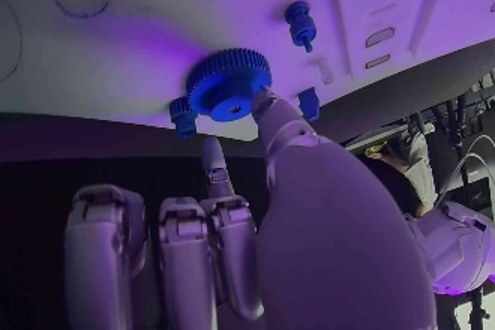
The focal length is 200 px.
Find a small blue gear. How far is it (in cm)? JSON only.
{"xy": [224, 84], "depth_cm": 12.0}
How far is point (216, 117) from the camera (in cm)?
13.8
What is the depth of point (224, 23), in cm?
9.0
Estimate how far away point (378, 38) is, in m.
0.121
